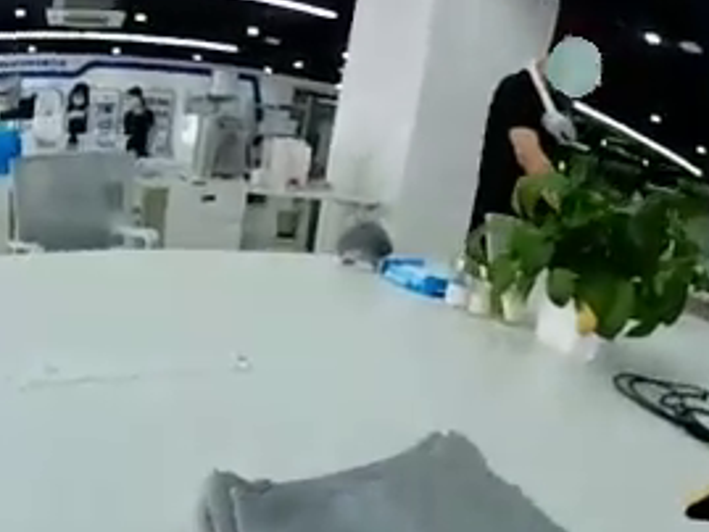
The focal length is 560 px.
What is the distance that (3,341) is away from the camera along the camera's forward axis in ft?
1.81

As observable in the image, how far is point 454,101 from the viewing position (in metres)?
3.51

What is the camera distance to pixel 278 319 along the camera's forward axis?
0.76 meters

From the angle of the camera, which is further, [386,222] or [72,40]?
[72,40]

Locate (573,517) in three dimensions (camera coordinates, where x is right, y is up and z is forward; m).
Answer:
(0.172, -0.189, 0.379)

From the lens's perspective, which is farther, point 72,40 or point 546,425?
point 72,40

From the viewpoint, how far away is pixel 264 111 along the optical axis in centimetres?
663.6

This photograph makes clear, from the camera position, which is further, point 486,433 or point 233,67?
point 233,67

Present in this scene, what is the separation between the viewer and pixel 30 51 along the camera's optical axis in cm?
560.8

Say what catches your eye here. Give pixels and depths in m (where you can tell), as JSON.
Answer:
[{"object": "leafy green plant", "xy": [604, 246], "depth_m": 0.760}, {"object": "black cable", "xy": [691, 401]}]

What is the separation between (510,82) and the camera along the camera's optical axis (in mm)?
1799

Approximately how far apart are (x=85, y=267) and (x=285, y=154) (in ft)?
8.97

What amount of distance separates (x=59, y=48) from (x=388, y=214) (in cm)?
502.2

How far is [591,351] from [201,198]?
2.33 meters

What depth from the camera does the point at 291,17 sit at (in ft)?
20.44

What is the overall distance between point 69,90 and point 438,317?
652.7 cm

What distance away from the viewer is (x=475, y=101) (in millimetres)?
3569

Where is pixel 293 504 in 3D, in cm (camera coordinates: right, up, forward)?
(-3.5, -13.1, 28.9)
